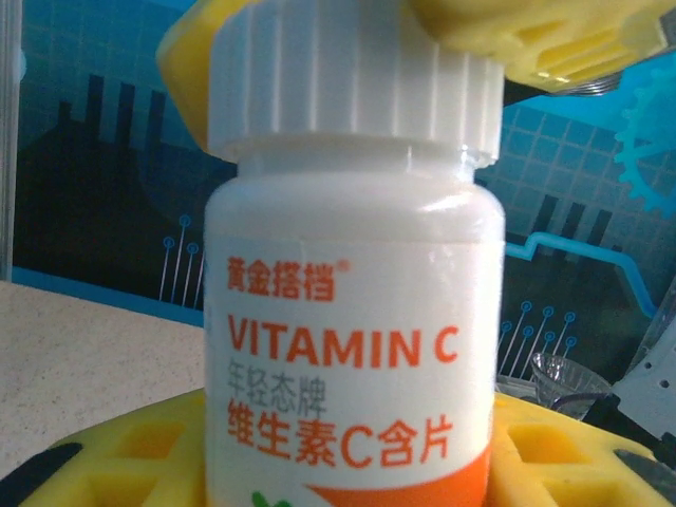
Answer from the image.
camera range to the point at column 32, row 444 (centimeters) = 34.0
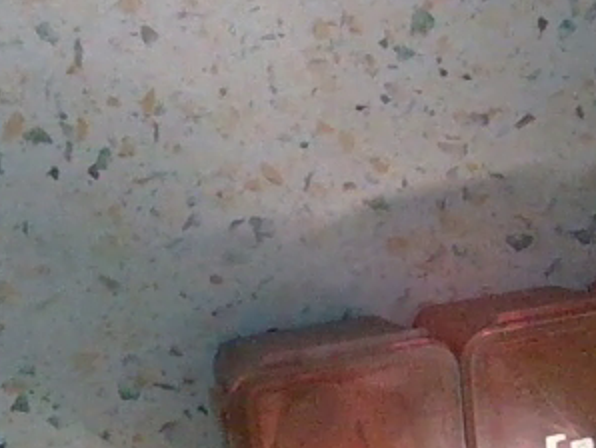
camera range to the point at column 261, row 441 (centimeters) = 8.7
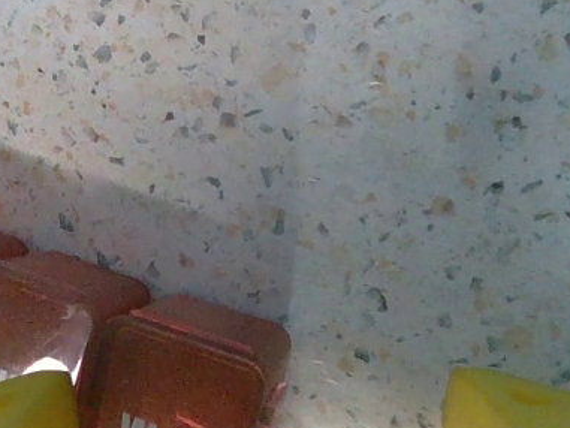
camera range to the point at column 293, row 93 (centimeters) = 10.4
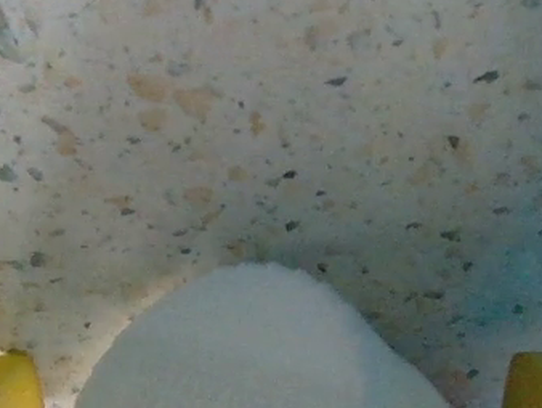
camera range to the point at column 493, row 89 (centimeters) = 7.0
